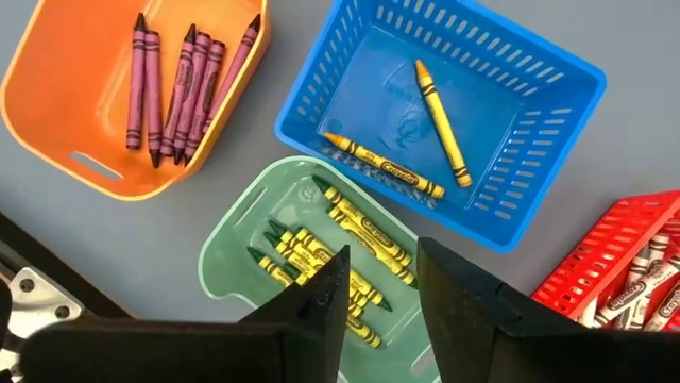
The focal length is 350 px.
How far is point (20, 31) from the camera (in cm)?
23.8
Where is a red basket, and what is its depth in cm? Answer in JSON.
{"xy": [589, 277], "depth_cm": 20.9}
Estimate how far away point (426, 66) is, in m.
0.24
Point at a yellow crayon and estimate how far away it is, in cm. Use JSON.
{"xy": [430, 95], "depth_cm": 23.1}
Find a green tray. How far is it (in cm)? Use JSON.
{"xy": [282, 197], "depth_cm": 24.1}
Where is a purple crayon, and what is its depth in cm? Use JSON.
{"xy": [183, 78], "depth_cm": 22.9}
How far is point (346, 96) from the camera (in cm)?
23.9
